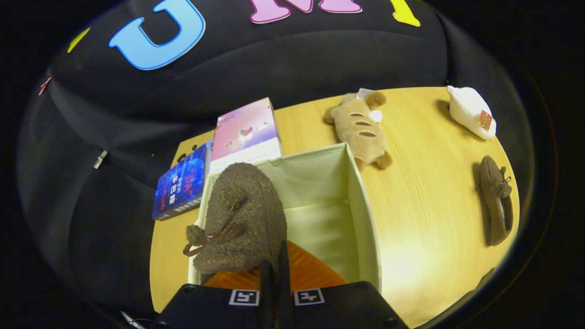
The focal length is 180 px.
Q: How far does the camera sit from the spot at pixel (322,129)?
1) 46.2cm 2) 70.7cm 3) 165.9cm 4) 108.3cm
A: 1
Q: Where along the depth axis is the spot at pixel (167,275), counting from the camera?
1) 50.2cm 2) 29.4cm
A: 2
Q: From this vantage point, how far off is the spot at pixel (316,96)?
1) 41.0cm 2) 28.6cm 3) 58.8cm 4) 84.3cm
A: 3
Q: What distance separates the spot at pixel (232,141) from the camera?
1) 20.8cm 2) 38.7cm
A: 2
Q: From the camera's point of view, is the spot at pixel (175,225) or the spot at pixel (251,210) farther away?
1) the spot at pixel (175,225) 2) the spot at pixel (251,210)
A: 1
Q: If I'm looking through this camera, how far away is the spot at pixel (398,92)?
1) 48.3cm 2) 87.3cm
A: 1
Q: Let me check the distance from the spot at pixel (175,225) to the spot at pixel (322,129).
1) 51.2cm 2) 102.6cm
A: 1
